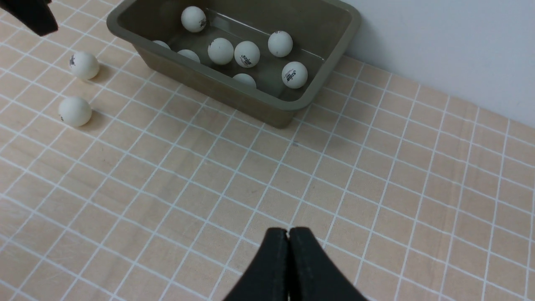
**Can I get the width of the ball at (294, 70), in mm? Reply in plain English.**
From the image, the width of the ball at (294, 70) is estimated at 38 millimeters.

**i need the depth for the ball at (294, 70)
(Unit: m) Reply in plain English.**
Looking through the camera, the ball at (294, 70) is about 0.559 meters away.

